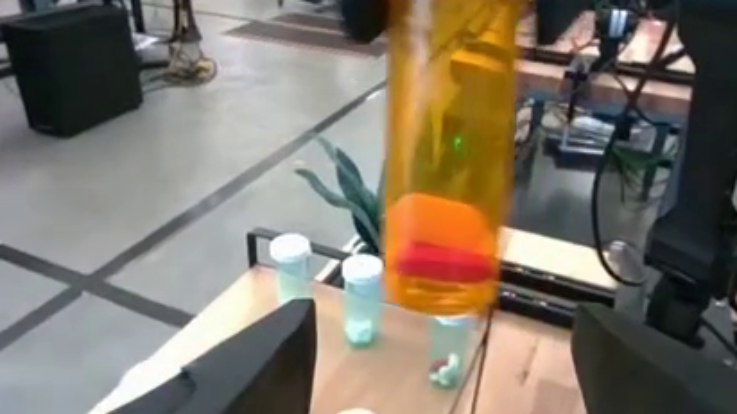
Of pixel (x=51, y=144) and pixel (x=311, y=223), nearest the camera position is pixel (x=311, y=223).
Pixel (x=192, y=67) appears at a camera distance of 4.03 m.
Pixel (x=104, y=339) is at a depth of 1.86 m.
